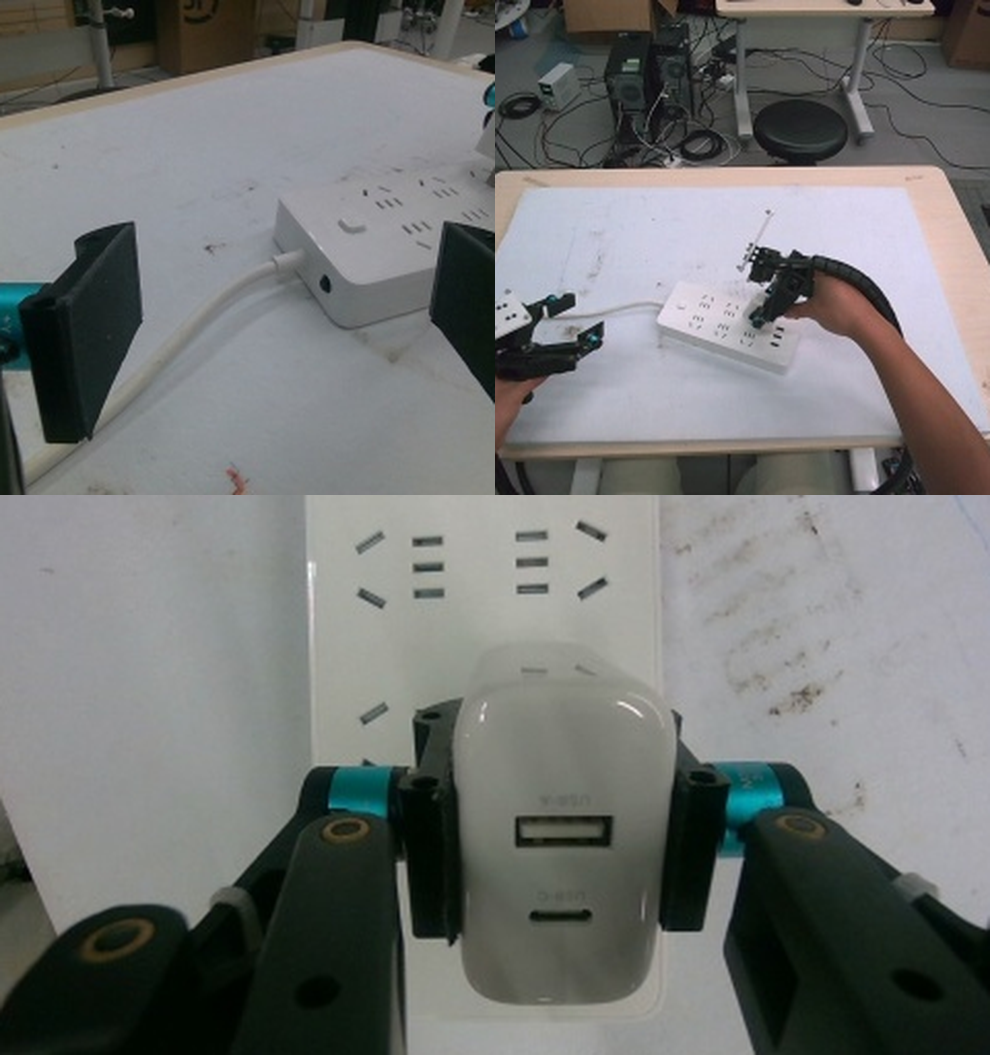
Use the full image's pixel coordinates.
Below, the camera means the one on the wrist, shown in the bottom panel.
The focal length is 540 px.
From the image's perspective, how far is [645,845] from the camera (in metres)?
0.086

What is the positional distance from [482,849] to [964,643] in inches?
6.12

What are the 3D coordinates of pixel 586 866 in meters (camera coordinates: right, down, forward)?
(0.015, 0.015, 0.087)

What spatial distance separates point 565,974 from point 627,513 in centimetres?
10.4

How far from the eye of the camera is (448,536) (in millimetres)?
130

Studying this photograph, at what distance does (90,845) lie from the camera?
170 millimetres

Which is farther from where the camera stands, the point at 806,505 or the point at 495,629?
the point at 806,505

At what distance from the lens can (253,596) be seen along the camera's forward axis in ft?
0.537

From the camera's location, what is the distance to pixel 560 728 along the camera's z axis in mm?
80

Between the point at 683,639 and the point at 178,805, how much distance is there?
16.1cm

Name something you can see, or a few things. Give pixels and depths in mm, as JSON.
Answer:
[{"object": "white USB charger", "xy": [560, 849], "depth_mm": 86}, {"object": "strip", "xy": [482, 590], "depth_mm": 129}]

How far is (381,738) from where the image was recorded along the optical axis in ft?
0.434

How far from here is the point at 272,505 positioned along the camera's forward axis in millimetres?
162

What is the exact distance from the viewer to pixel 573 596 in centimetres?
12.8

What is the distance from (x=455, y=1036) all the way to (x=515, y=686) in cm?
12.6

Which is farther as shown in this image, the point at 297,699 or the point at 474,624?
the point at 297,699

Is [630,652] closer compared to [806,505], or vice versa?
[630,652]

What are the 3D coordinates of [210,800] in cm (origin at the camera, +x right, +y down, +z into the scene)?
(-8.8, 0.8, 16.7)
